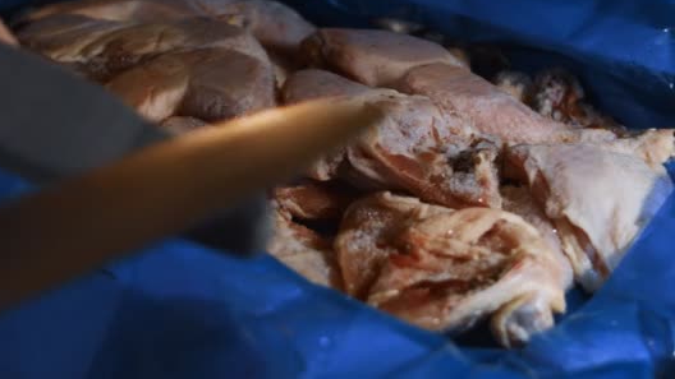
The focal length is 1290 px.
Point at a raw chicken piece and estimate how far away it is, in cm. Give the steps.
Position in the image: (131, 42)
Endpoints: (23, 42), (256, 42)
Size in pixels = 256 - 23 = 233 px
True size ≈ 15.7 cm
Distance = focal length × true size / size in pixels = 1290 × 15.7 / 233 = 86.9 cm
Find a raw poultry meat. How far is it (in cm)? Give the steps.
Position in the image: (434, 81)
Endpoints: (313, 35), (610, 137)
Size in pixels = √((610 - 313)² + (137 - 35)²) = 314 px
True size ≈ 20.5 cm
Distance = focal length × true size / size in pixels = 1290 × 20.5 / 314 = 84.2 cm
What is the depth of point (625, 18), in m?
0.837
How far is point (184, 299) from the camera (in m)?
0.669
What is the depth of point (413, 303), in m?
0.691
